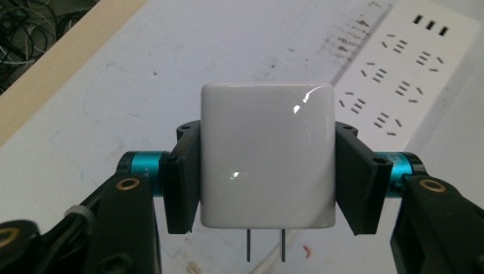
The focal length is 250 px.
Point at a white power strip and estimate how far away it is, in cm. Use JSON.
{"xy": [390, 85], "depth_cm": 24.8}
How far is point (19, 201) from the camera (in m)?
0.283
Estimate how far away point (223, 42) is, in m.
0.316
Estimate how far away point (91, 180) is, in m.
0.280
